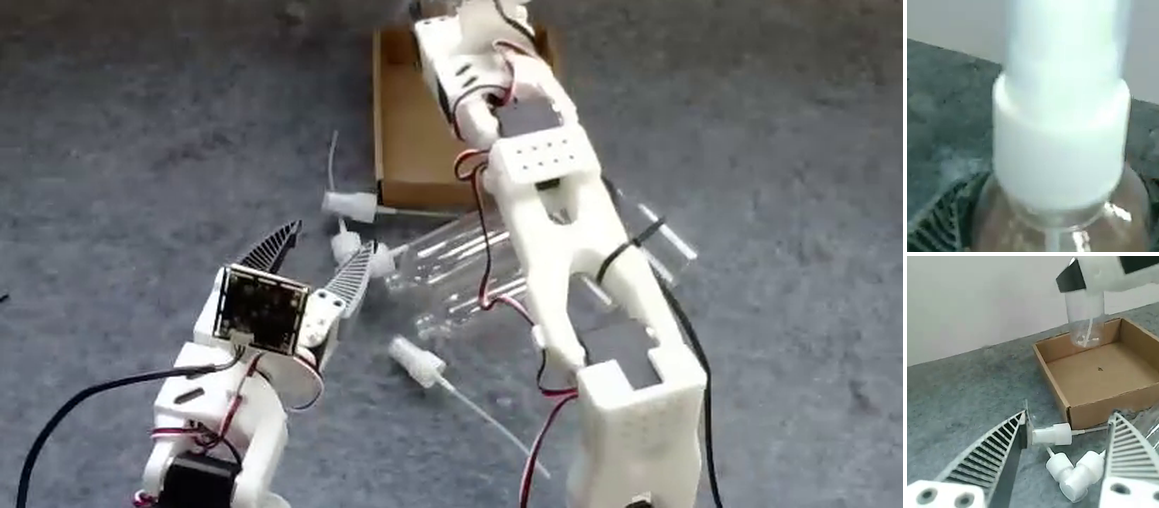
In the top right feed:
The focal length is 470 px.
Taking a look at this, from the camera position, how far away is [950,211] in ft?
0.342

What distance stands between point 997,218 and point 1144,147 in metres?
0.217

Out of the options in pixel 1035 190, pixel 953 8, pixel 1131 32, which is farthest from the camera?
pixel 953 8

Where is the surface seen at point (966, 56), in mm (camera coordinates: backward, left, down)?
(-370, 51, -54)

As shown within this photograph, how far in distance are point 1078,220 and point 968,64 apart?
281mm

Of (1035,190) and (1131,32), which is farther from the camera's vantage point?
(1131,32)

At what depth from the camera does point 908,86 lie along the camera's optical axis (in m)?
0.350

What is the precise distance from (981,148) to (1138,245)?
21.5cm

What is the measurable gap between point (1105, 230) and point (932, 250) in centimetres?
3.5

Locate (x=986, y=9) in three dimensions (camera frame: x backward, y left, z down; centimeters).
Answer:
(-33.2, 3.3, -8.2)

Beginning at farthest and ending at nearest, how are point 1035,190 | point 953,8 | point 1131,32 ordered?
1. point 953,8
2. point 1131,32
3. point 1035,190

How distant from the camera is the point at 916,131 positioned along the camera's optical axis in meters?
0.322

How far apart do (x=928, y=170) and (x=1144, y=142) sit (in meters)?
0.140

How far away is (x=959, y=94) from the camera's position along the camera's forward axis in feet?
1.126

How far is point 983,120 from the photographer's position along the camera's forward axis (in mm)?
327

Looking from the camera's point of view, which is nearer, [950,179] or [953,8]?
[950,179]

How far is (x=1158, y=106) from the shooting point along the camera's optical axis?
326 millimetres

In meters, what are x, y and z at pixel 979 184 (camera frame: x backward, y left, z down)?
(-0.113, 0.012, 0.014)

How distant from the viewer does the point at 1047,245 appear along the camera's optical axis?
0.326 ft

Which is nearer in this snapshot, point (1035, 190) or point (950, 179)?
point (1035, 190)

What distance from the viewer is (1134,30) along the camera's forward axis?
0.291m

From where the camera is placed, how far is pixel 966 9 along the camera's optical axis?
341mm
